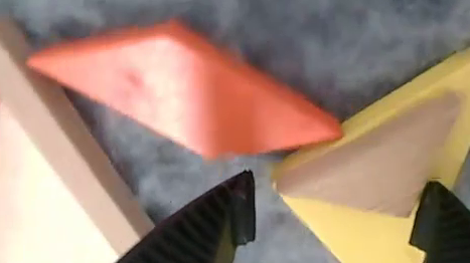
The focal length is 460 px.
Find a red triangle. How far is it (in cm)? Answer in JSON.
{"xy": [160, 74], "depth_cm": 10.2}
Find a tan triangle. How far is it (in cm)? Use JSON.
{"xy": [377, 172], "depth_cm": 11.2}
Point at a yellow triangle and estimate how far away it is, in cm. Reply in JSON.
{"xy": [368, 240], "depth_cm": 12.6}
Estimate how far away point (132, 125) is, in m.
0.123
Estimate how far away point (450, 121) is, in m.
0.105
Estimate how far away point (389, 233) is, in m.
0.126
